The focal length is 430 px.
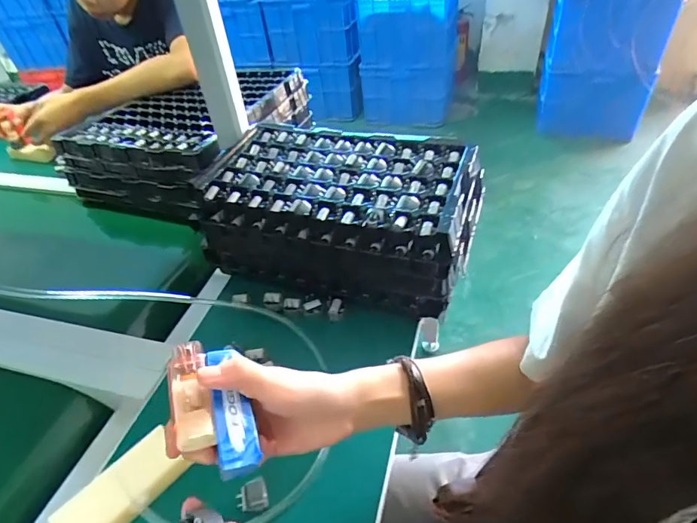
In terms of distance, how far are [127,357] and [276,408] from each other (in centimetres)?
38.6

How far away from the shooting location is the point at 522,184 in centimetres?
194.6

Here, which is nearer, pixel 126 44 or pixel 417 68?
pixel 126 44

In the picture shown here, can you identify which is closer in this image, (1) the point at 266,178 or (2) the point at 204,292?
(1) the point at 266,178

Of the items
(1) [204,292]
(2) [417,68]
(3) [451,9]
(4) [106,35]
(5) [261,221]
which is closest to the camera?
(5) [261,221]

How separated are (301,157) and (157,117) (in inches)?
16.44

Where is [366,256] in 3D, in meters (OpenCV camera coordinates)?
(0.022, -0.006, 0.519)

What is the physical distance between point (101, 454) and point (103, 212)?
0.511 m

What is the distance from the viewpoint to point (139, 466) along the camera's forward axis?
430 mm

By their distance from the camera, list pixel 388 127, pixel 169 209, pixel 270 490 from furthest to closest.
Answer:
pixel 388 127 → pixel 169 209 → pixel 270 490

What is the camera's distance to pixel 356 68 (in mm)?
1925

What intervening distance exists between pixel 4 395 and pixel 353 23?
1594 mm

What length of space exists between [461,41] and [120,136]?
5.871ft

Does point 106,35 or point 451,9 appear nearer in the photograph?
point 106,35

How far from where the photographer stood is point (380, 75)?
2044 millimetres

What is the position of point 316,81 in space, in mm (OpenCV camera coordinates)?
(-129, -734, 1776)

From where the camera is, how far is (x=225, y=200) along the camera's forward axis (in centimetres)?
57.1

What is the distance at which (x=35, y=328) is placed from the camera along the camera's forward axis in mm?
610

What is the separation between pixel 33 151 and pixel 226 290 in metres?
0.735

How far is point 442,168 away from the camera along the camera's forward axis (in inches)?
21.91

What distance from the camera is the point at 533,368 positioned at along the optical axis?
36.7 cm

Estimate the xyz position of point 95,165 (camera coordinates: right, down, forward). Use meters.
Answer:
(-0.476, -0.181, 0.817)

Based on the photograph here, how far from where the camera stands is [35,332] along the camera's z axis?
60.5 cm
